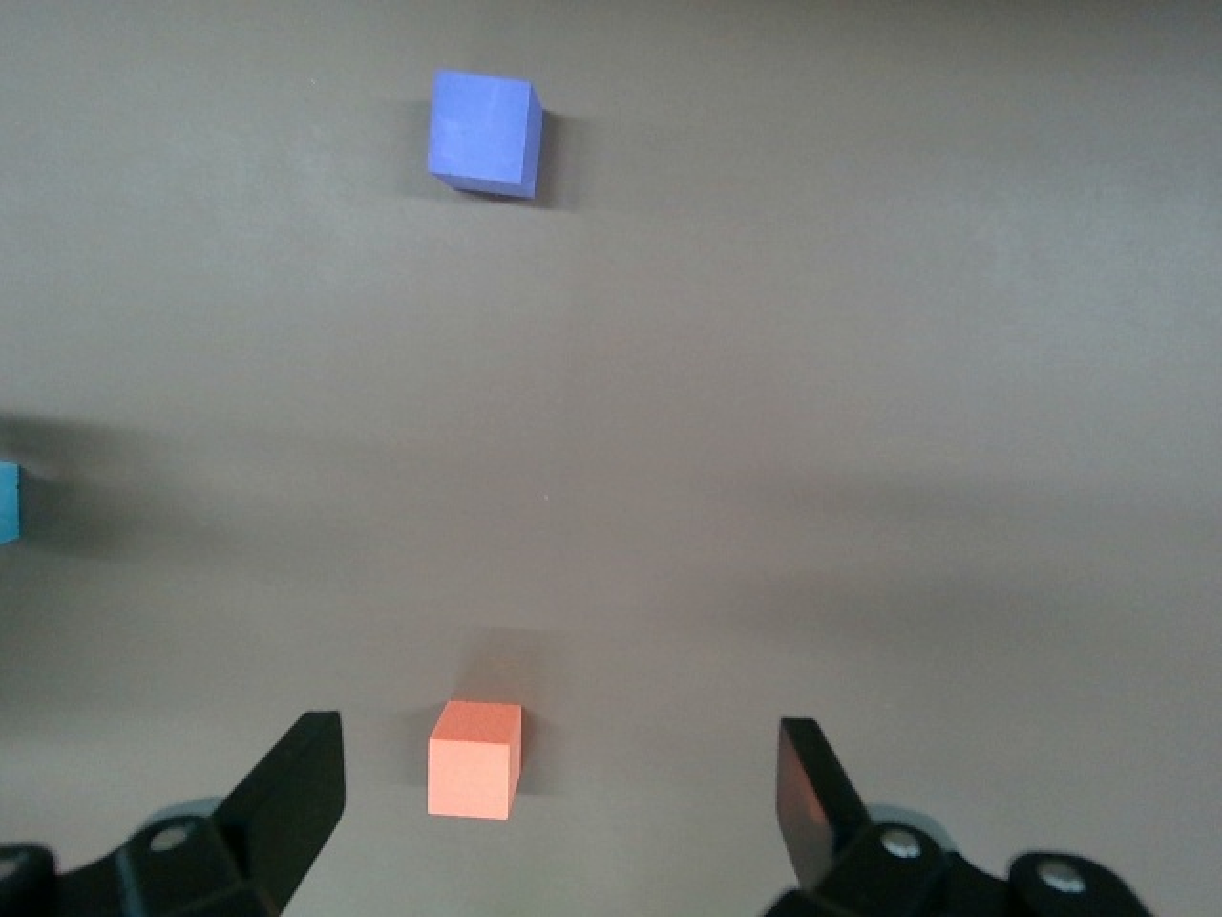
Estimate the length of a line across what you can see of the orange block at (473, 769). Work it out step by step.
Physical span ~ 8.4 cm
Endpoints: (471, 818), (478, 702)
Span in pixels = sqrt((478 - 471)**2 + (818 - 702)**2) = 116 px
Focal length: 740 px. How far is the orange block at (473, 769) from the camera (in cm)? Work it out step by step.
Distance from the camera = focal length * physical span / span in pixels = 740 * 8.4 / 116 = 53.6 cm
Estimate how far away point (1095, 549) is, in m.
0.561
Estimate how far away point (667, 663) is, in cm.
58.7
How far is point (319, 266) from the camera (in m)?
0.528
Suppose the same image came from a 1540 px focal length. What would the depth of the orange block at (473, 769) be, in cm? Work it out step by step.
Distance from the camera = focal length * physical span / span in pixels = 1540 * 8.4 / 116 = 111.5 cm
